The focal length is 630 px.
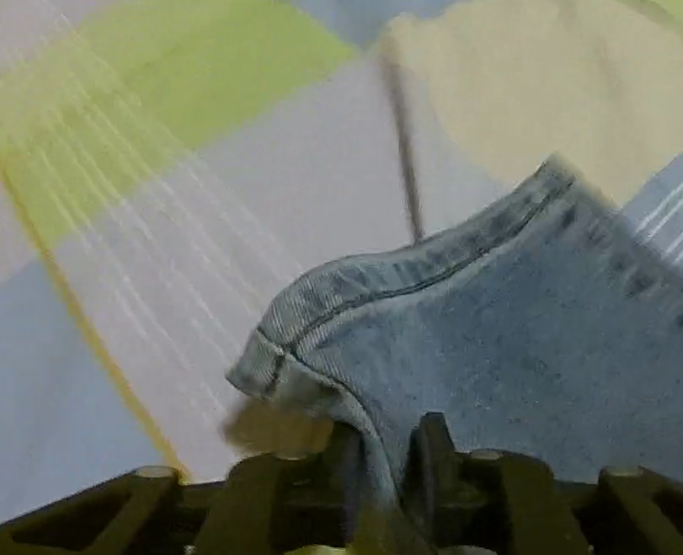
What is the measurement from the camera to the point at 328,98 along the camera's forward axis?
270 millimetres

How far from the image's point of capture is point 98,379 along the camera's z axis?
0.206 m

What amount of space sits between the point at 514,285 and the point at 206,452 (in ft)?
0.358

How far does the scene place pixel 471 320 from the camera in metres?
0.192

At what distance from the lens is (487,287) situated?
0.198 metres

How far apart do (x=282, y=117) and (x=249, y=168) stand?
0.100 feet

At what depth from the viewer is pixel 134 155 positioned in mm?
263

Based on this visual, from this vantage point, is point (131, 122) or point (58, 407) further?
point (131, 122)

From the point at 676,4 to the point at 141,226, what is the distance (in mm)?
307

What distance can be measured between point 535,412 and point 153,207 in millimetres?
161

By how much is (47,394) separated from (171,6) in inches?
8.81

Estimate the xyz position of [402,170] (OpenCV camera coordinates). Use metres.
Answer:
(0.023, -0.041, 0.243)

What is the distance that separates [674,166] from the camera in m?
0.240

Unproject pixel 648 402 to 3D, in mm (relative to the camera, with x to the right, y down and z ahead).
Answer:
(92, 38, 176)

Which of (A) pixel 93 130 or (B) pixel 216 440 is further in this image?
(A) pixel 93 130

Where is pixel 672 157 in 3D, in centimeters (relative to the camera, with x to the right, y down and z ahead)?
(13.8, -5.2, 24.2)

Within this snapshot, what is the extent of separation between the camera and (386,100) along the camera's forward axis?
0.874 ft

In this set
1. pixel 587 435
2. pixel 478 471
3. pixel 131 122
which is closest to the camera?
pixel 478 471

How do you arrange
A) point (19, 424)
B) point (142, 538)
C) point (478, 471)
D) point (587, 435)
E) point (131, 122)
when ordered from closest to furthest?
point (142, 538)
point (478, 471)
point (587, 435)
point (19, 424)
point (131, 122)

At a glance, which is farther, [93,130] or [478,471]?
[93,130]

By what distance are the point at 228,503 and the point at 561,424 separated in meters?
0.119

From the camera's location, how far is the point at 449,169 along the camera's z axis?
0.794ft

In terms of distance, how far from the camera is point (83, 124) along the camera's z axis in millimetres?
279
